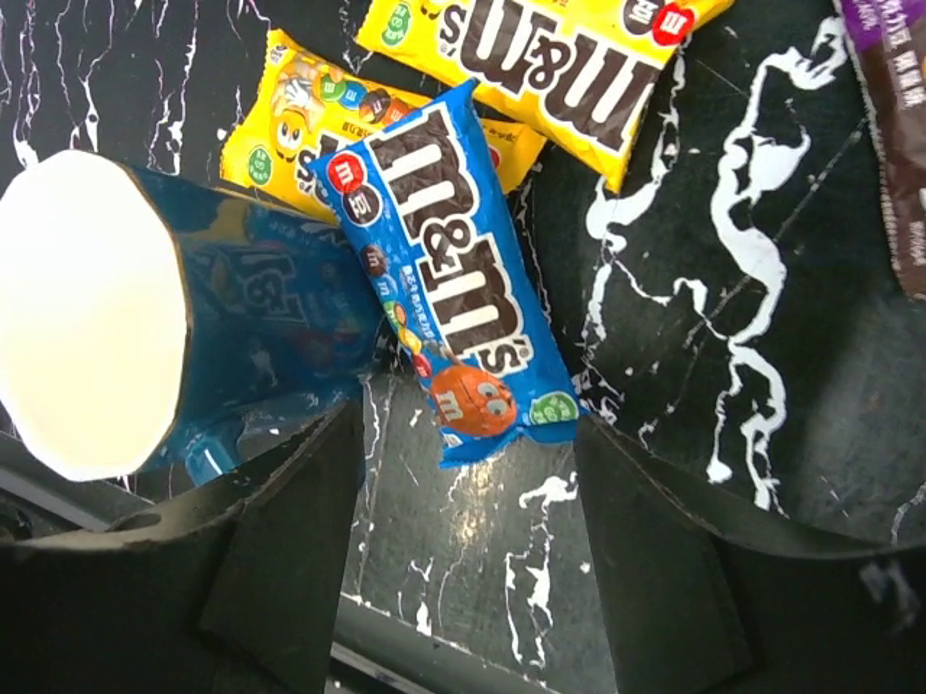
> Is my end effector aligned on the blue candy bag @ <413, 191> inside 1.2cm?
no
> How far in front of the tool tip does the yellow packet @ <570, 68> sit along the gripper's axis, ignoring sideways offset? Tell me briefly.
9.9cm from the fingertips.
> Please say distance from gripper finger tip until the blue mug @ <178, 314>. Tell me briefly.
My estimate: 7.3cm.
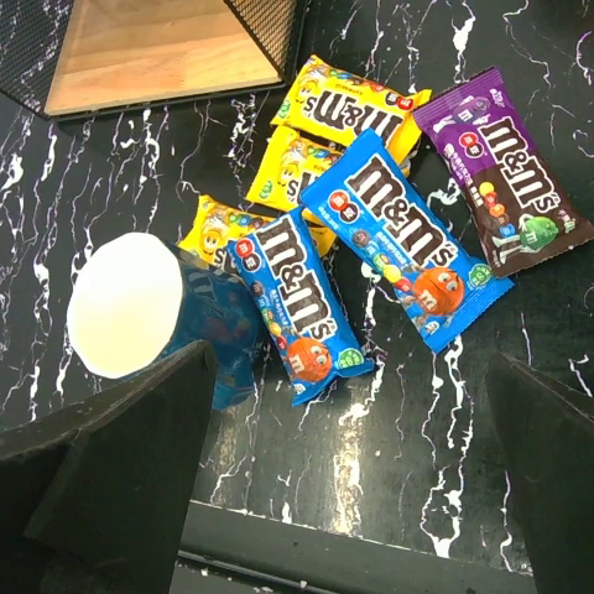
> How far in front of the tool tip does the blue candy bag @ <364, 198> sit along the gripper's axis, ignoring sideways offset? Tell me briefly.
16.6cm from the fingertips.
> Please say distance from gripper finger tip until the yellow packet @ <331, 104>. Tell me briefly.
My estimate: 26.5cm.
